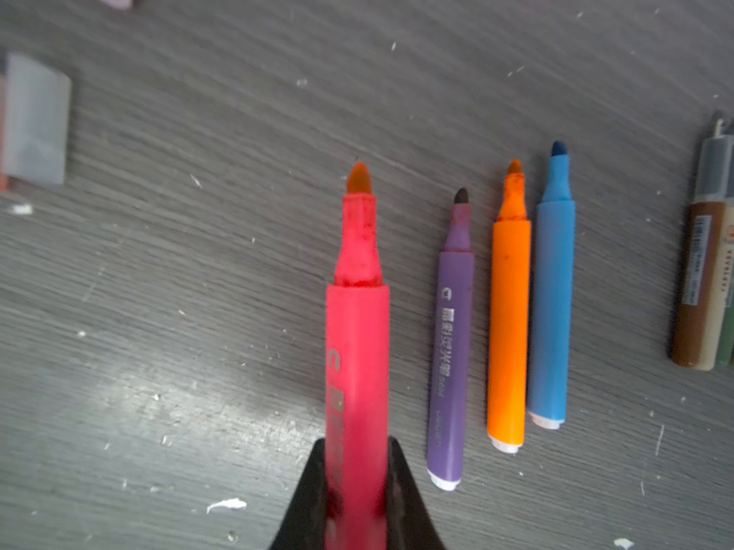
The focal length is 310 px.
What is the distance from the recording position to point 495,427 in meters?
0.143

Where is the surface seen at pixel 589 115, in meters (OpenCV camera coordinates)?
(0.108, -0.073, 0.155)

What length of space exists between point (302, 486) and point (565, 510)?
0.167 meters

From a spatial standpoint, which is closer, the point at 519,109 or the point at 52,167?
the point at 52,167

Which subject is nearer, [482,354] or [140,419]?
[140,419]

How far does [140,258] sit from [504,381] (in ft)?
0.527

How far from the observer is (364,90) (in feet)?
0.433

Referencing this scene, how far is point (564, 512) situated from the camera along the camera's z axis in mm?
165

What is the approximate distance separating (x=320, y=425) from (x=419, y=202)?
4.06 inches

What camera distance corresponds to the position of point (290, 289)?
5.12 inches

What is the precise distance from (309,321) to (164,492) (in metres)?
0.089

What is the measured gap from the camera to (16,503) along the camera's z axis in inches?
4.45

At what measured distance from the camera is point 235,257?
0.125m

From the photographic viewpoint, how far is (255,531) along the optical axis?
0.434 feet

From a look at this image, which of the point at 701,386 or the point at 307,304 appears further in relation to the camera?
the point at 701,386

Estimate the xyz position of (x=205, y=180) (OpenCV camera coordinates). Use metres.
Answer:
(-0.065, -0.035, 0.121)

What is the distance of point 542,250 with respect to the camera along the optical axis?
144mm

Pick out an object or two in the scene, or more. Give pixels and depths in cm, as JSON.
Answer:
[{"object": "uncapped pink pen", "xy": [357, 333], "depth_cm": 6.9}]
